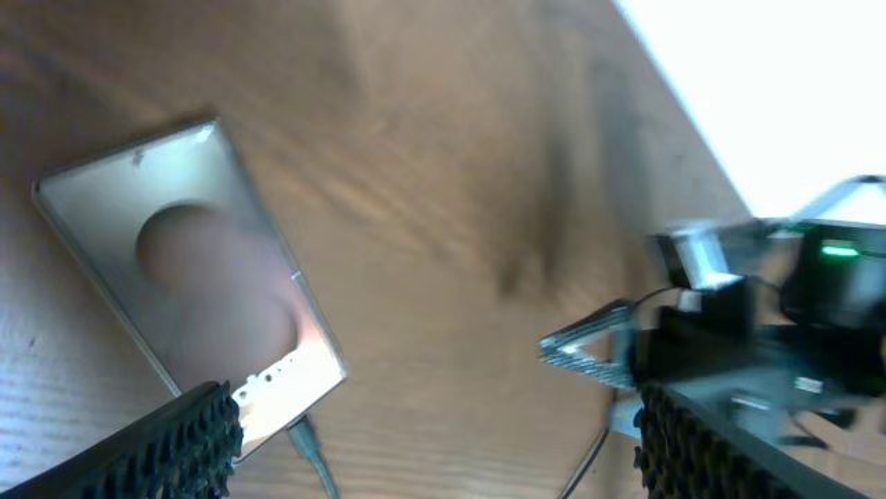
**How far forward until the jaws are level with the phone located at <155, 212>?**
11.8 centimetres

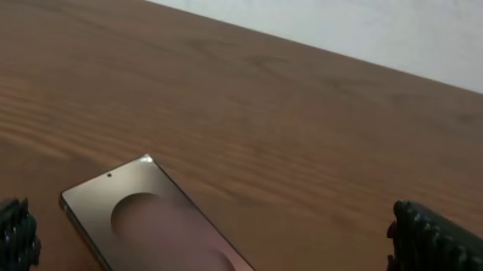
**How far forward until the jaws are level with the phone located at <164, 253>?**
10.9 centimetres

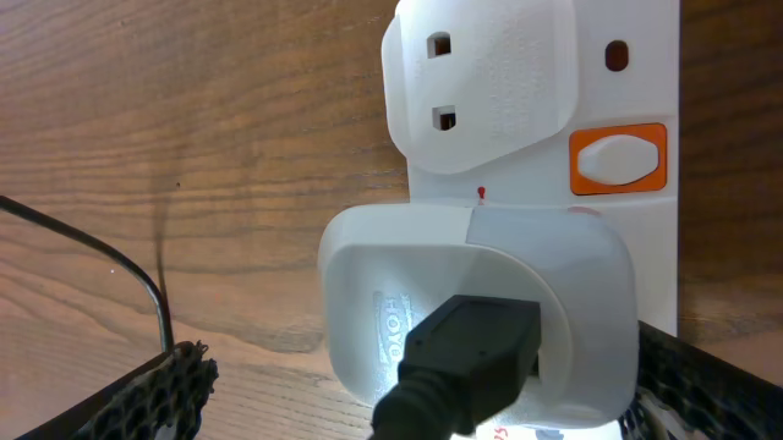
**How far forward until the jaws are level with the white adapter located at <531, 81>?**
2.5 centimetres

